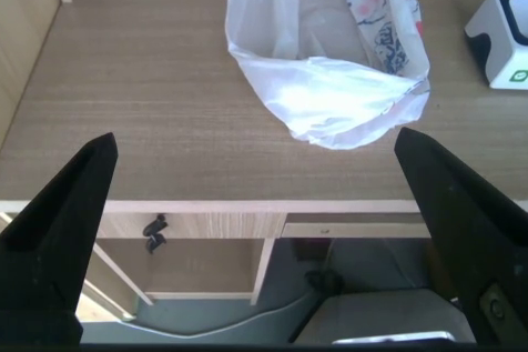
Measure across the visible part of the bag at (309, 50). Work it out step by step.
Actual size: about 21.0 cm
Edge pixels: (229, 50), (424, 50)
Apparent size = 424 - 229 = 195 px
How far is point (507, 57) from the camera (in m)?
0.41
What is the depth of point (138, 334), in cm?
94.3
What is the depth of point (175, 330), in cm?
94.5
